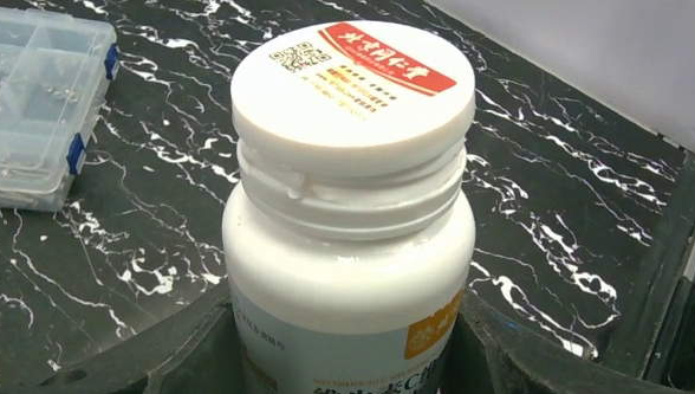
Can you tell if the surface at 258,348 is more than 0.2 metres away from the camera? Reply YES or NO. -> NO
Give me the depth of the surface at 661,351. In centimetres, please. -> Around 43.9 centimetres.
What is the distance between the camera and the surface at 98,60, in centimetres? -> The depth is 46.9 centimetres.
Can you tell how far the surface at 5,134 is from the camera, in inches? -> I'd estimate 15.9 inches.
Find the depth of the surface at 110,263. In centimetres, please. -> Maybe 39.6 centimetres.
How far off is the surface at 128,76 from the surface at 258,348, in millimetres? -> Roughly 497 millimetres in a straight line.
